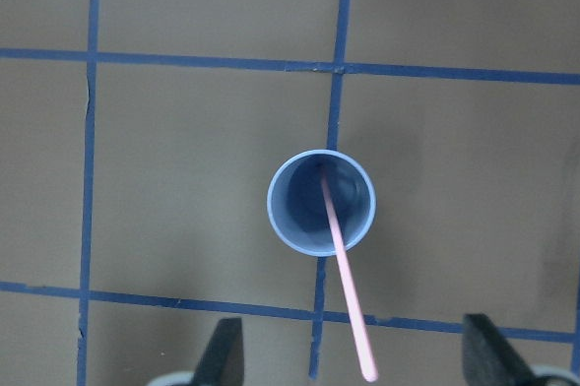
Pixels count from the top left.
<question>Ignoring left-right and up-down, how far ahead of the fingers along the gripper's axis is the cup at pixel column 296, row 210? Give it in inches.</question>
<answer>10.1 in along the approach axis.</answer>
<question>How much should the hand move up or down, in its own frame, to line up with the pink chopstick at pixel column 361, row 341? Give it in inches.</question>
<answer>Shift 1.9 in down.</answer>
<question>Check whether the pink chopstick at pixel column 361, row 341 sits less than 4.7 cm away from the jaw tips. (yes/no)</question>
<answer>No.</answer>
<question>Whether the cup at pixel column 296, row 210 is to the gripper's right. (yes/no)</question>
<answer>No.</answer>
